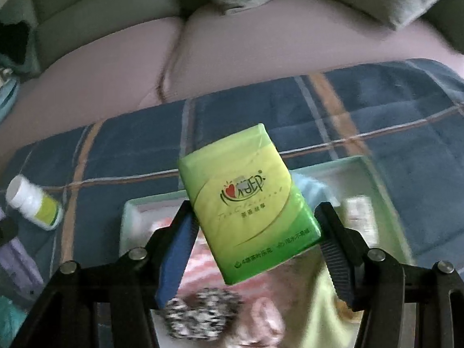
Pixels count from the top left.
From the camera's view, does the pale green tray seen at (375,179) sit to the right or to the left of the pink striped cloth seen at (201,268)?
right
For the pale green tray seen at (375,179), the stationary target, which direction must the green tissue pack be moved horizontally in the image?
right
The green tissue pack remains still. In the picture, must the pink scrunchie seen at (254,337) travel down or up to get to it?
up
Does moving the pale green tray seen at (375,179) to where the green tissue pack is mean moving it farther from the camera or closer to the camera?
closer
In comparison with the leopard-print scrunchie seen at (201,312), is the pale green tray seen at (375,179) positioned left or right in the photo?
right
